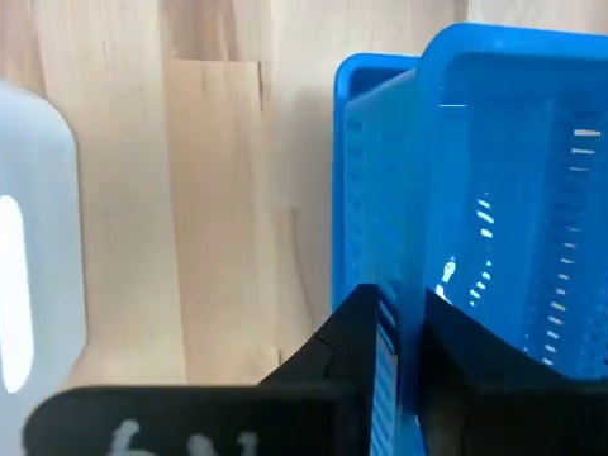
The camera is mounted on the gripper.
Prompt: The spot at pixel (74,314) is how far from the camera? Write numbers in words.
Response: Eighteen centimetres.

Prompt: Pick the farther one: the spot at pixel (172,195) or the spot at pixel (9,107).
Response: The spot at pixel (172,195).

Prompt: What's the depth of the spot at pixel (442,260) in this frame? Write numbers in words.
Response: Nineteen centimetres.

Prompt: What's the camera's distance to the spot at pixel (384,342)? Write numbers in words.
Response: Nine centimetres.

